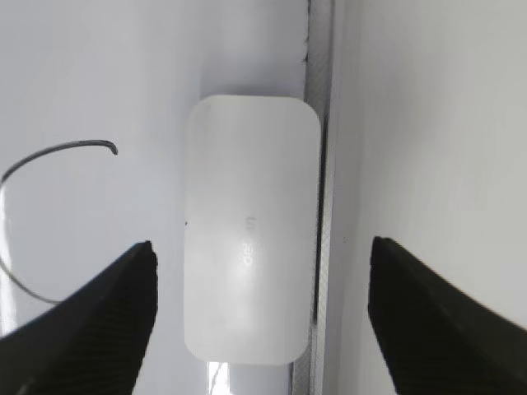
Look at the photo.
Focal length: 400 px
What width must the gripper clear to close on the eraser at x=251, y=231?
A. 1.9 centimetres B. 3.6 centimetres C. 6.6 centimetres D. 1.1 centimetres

C.

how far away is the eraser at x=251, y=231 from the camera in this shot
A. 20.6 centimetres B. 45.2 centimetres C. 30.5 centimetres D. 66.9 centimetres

A.

